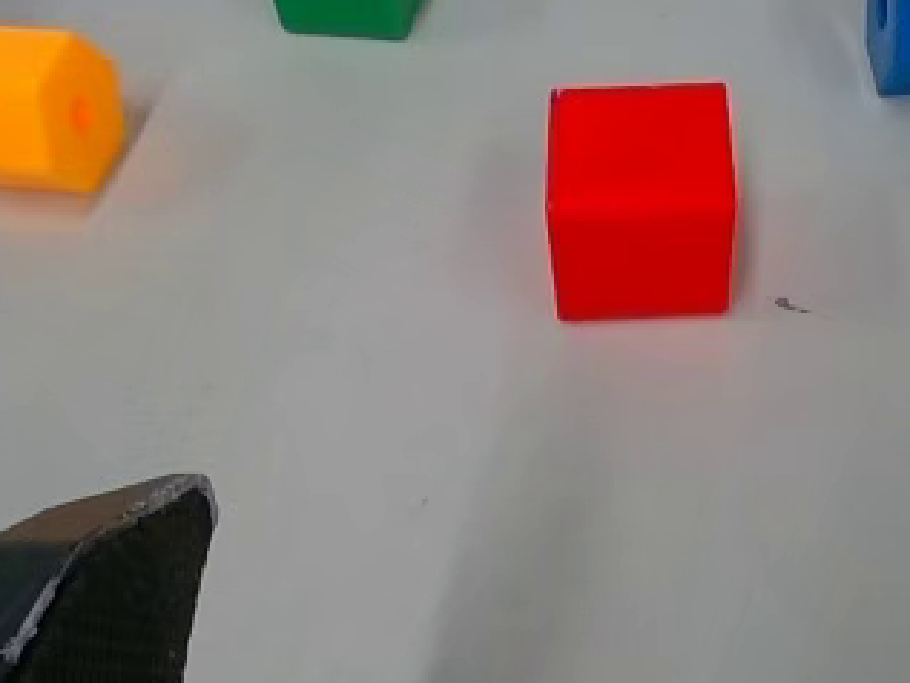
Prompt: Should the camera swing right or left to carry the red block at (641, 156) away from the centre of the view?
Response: left

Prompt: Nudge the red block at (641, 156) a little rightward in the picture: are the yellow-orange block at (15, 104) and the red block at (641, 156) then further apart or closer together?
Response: further apart

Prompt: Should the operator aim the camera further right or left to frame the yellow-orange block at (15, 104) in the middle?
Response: left

